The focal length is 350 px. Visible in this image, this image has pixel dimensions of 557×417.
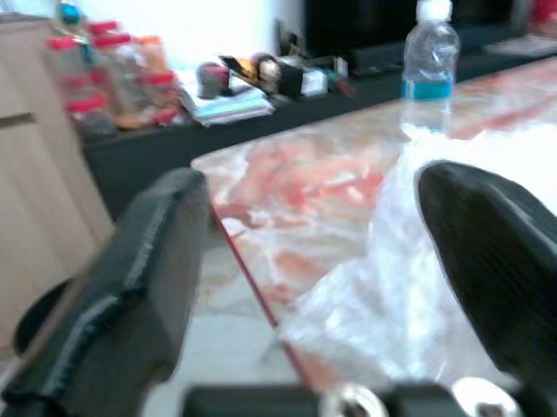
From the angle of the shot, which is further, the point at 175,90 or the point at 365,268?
the point at 175,90

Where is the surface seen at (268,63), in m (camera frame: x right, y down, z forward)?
(-0.034, -0.514, 1.295)

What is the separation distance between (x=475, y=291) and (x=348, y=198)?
23.2cm

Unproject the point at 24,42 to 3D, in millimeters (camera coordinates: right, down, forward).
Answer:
(-589, -379, 830)

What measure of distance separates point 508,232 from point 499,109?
0.472 metres

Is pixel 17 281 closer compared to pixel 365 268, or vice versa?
pixel 365 268

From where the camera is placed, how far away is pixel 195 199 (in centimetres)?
8.5

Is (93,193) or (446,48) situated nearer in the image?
(446,48)

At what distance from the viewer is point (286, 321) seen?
7.79 inches

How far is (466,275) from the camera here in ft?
0.257

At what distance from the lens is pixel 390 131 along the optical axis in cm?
42.4

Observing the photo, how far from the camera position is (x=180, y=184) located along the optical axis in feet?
0.268

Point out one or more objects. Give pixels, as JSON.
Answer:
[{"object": "crumpled clear plastic bag", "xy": [409, 270]}]

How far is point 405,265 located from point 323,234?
10.8cm

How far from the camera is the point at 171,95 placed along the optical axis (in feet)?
3.767

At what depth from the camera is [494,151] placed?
0.165m

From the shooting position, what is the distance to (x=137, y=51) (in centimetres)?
100.9

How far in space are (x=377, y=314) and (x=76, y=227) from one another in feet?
3.115
